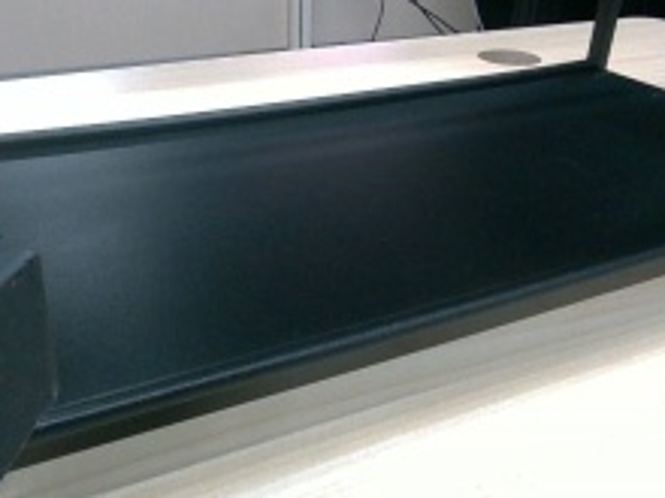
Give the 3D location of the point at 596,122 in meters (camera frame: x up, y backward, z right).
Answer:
(0.082, -0.426, 0.170)

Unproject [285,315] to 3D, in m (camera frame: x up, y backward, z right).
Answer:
(-0.023, -0.235, -0.017)

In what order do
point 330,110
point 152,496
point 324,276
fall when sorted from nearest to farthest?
1. point 152,496
2. point 324,276
3. point 330,110

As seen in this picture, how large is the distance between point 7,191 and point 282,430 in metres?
0.190

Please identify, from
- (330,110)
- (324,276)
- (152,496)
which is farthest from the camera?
(330,110)

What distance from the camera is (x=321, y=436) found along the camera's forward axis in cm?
20.6

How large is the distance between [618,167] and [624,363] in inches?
5.99

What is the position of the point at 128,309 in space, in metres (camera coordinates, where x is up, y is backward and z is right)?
(-0.021, -0.233, -0.073)

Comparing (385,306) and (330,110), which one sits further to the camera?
(330,110)

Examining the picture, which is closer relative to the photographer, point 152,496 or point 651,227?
point 152,496

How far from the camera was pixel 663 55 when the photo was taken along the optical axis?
24.05 inches

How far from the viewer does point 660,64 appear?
579 millimetres

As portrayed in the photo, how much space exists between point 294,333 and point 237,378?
31mm

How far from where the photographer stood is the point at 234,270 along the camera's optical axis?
0.845 feet

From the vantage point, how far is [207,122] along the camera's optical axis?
0.388 meters

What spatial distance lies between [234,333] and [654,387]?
5.67 inches

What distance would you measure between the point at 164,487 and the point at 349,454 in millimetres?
54

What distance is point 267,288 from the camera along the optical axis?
0.248 metres

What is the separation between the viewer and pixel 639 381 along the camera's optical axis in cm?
23.0

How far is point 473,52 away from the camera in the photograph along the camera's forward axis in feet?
1.970

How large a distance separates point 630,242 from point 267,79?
311mm

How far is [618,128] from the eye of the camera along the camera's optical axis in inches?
16.32

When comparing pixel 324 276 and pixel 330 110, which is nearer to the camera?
pixel 324 276
